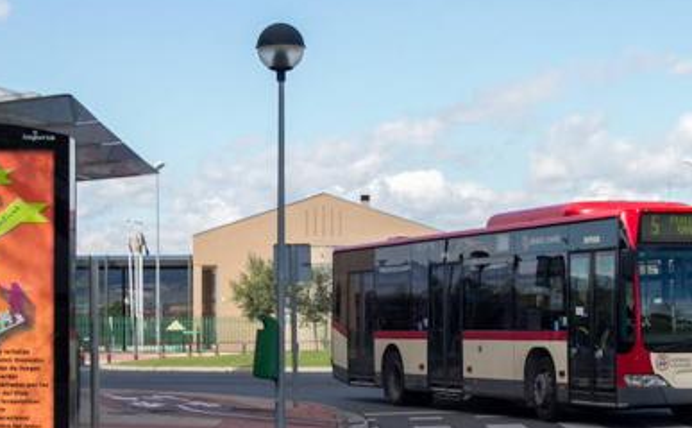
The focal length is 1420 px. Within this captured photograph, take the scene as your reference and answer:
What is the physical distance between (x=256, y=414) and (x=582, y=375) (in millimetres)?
5428

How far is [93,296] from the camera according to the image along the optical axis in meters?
9.46

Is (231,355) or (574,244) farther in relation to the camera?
(231,355)

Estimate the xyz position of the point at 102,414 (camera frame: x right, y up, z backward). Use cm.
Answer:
(-375, -309, -2180)

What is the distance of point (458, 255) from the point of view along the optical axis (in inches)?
921

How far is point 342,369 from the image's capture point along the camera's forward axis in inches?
1118

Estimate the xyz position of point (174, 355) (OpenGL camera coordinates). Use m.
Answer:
(-7.72, -6.35, -63.75)

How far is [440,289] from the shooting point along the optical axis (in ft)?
78.5

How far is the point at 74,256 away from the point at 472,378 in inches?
630

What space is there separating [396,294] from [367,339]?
166cm

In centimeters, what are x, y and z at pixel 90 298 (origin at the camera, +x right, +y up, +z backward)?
(-172, -56, -952)

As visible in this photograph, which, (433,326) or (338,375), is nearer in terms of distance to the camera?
(433,326)

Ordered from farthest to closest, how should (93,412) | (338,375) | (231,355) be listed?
(231,355) > (338,375) > (93,412)

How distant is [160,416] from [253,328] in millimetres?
48916

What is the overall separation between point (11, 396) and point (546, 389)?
46.2 ft

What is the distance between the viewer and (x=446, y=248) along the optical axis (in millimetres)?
23922

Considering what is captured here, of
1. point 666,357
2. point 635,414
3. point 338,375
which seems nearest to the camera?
point 666,357

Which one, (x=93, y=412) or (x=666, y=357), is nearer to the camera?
(x=93, y=412)

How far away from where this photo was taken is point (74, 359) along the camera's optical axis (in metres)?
7.57

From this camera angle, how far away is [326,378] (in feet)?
125

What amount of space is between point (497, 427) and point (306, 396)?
919 cm

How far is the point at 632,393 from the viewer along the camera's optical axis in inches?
729

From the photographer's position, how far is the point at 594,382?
1910cm
